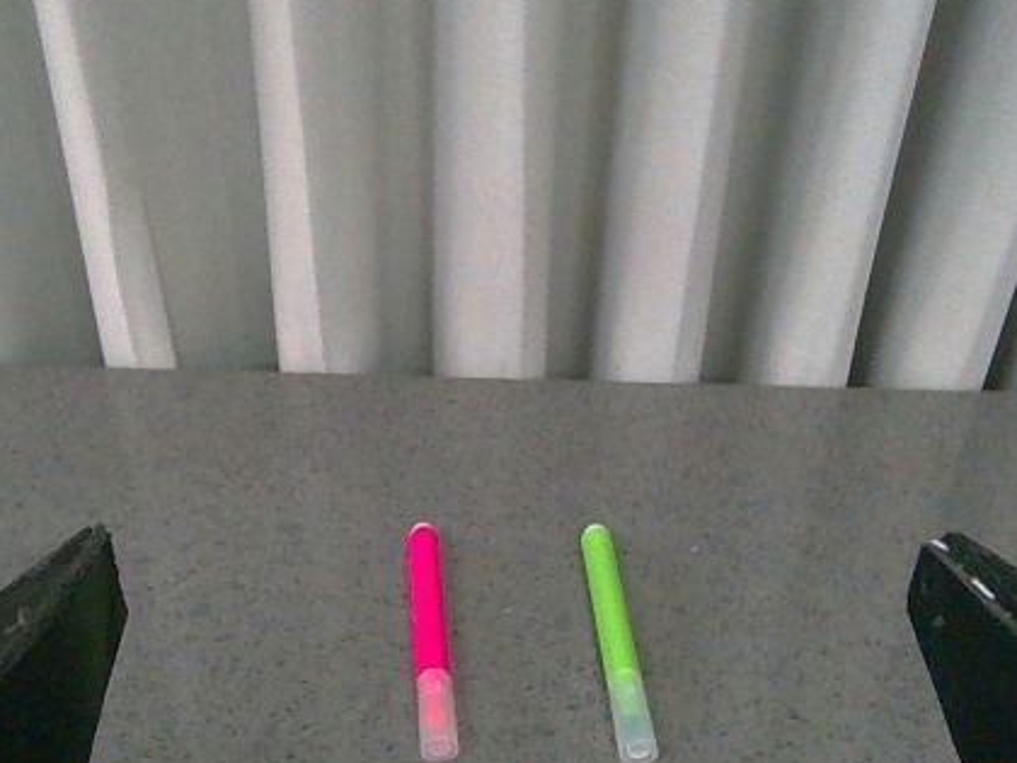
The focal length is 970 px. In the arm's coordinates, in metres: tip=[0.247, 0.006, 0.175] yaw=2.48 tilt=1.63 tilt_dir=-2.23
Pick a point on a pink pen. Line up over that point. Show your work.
Pink pen: at (432, 657)
Spot straight below the gripper: below the picture
Error right in the picture ≈ -0.010 m
Error up in the picture ≈ 0.234 m
Picture right, in the arm's axes = (cos(yaw), sin(yaw)) = (cos(2.48), sin(2.48)) = (-0.789, 0.614)
Picture up, in the arm's axes = (-sin(yaw), cos(yaw)) = (-0.614, -0.789)
Move = error right × picture right + error up × picture up = -0.010 × (-0.789, 0.614) + 0.234 × (-0.614, -0.789) = (-0.136, -0.191) m
Goal = tip + move = (0.247, 0.006) + (-0.136, -0.191) = (0.111, -0.185) m
Length of the move = √((-0.136)² + (-0.191)²) = 0.234 m
Lined up before moving (within 0.02 m)? 0.234 ≥ 0.02, so no
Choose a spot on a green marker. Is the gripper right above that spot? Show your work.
Green marker: at (616, 635)
Spot straight below the gripper: below the picture
Error right in the picture ≈ 0.072 m
Error up in the picture ≈ 0.248 m
Picture right, in the arm's axes = (cos(yaw), sin(yaw)) = (cos(2.48), sin(2.48)) = (-0.789, 0.614)
Picture up, in the arm's axes = (-sin(yaw), cos(yaw)) = (-0.614, -0.789)
Move = error right × picture right + error up × picture up = 0.072 × (-0.789, 0.614) + 0.248 × (-0.614, -0.789) = (-0.209, -0.151) m
Goal = tip + move = (0.247, 0.006) + (-0.209, -0.151) = (0.038, -0.145) m
Length of the move = √((-0.209)² + (-0.151)²) = 0.258 m
Lined up (within 0.02 m)? 0.258 ≥ 0.02, so no
